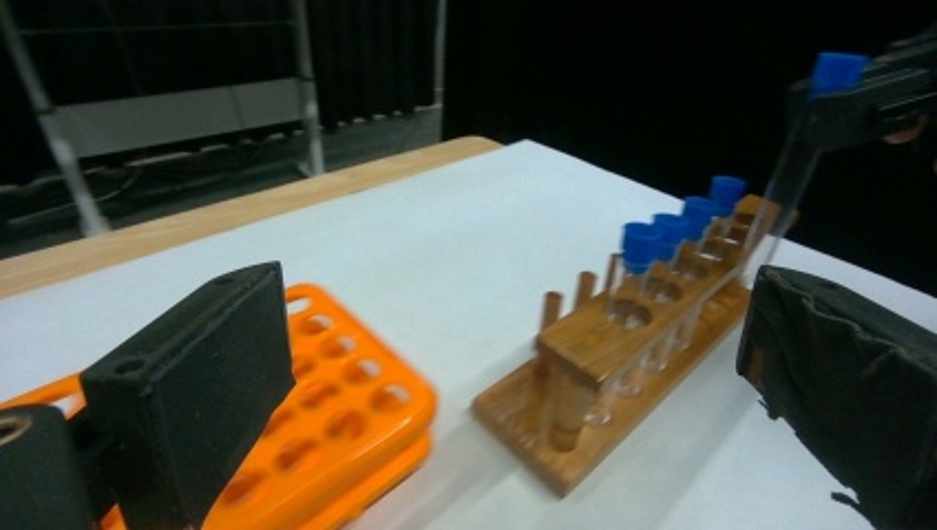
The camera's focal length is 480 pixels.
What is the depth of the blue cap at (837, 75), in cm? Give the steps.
Actual span ≈ 1.5 cm
Edge pixels: (836, 92), (840, 54)
Span in pixels = √((840 − 836)² + (92 − 54)²) = 38 px
Distance = focal length × actual span / span in pixels = 480 × 1.5 / 38 = 18.9 cm
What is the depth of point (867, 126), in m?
0.20
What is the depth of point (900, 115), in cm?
19.6
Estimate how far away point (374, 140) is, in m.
2.34
